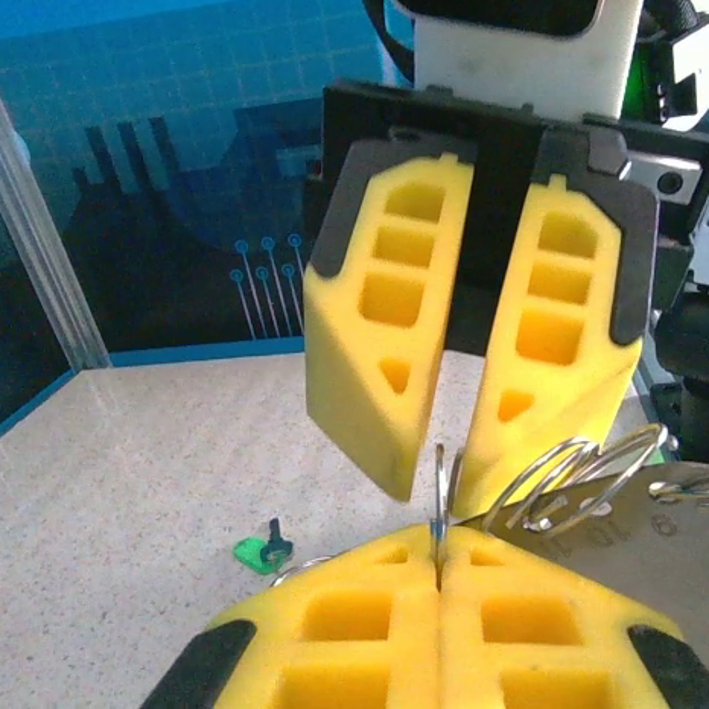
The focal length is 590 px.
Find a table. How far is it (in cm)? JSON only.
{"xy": [98, 481], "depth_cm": 56.5}
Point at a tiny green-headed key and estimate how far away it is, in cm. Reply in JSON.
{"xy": [257, 551], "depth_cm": 45.0}
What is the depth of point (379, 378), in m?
0.095
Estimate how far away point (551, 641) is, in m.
0.072
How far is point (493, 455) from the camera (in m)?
0.089
